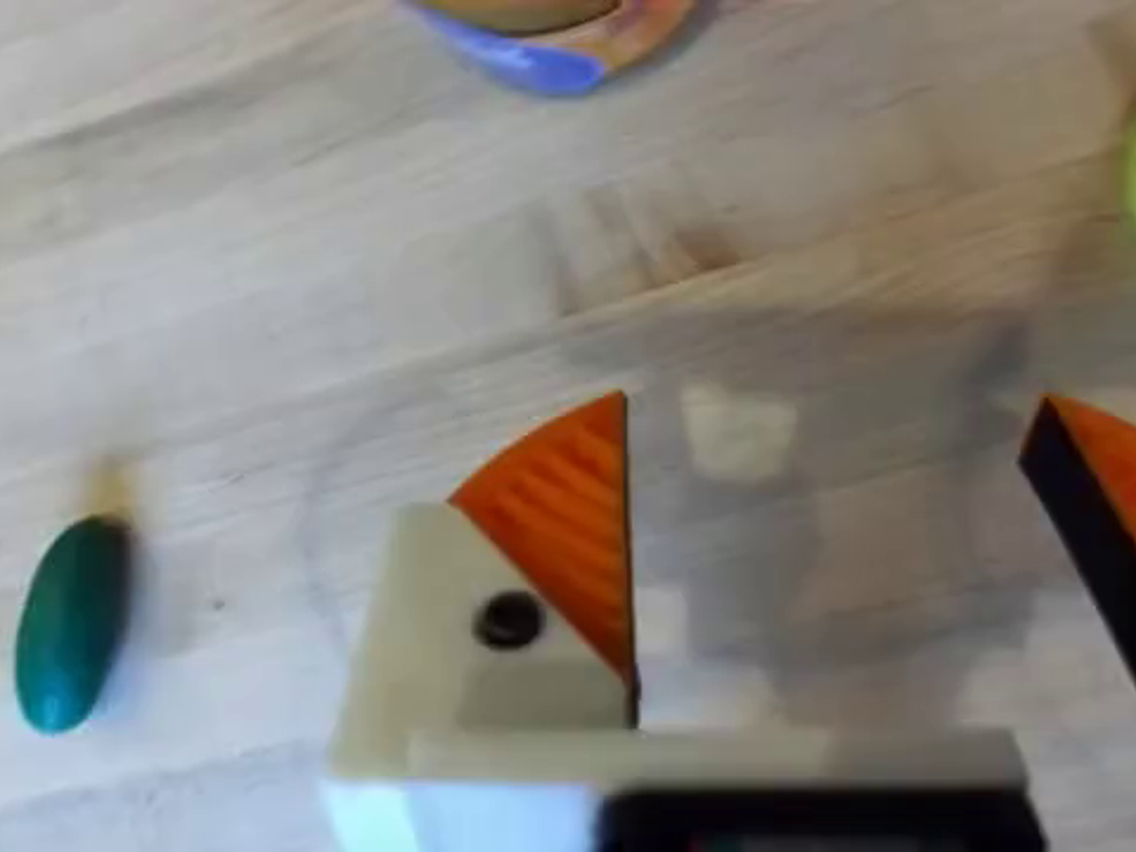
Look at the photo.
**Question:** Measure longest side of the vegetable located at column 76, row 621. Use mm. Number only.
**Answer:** 113

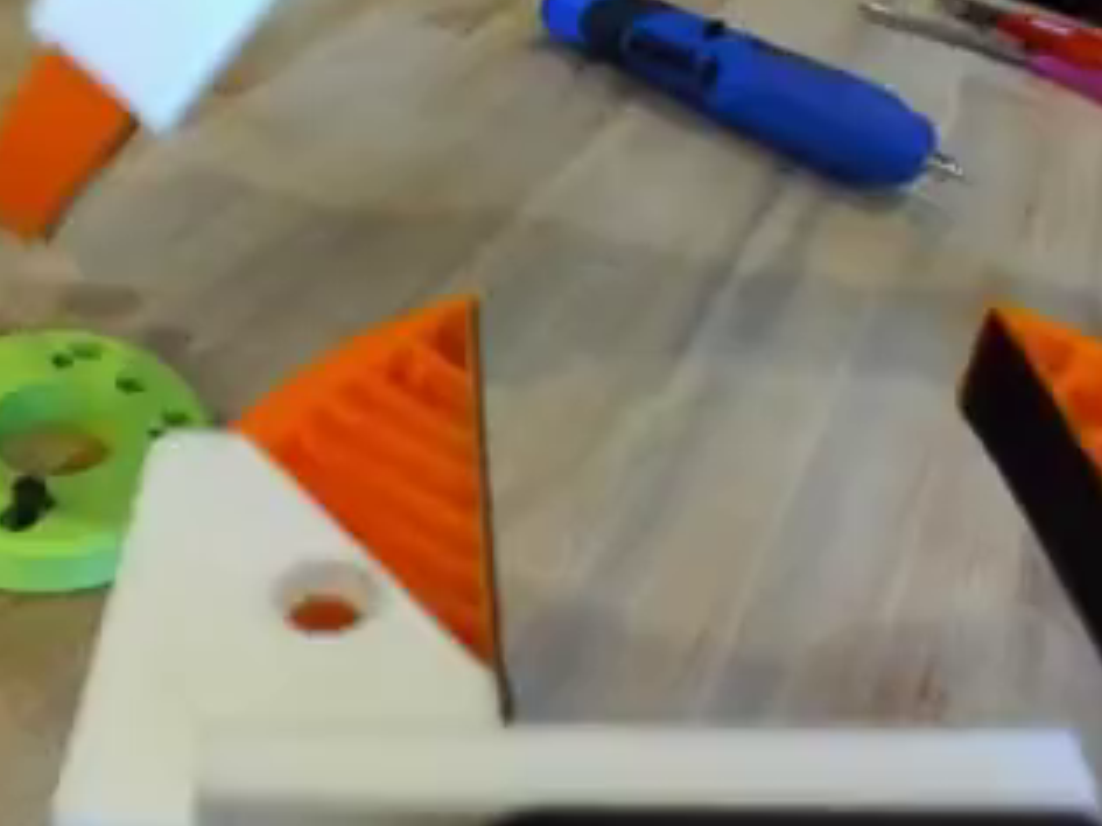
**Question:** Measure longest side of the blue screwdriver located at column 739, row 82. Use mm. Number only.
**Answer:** 206

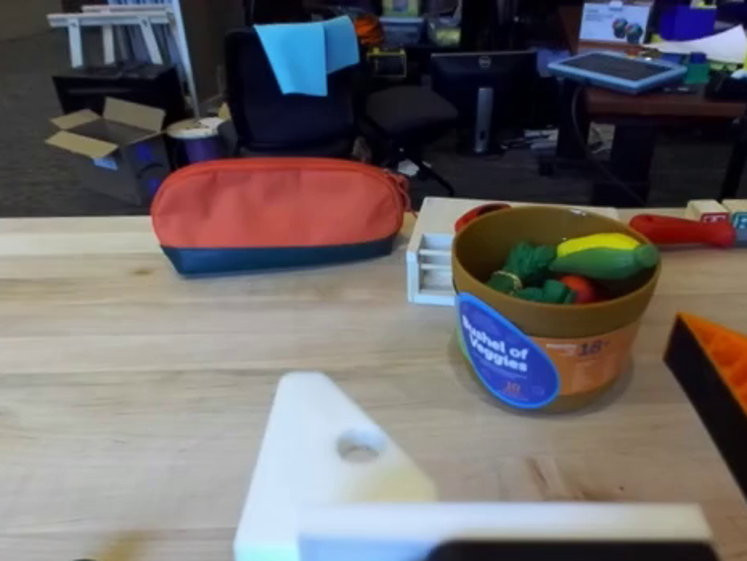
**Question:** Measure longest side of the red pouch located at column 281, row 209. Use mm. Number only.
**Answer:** 244

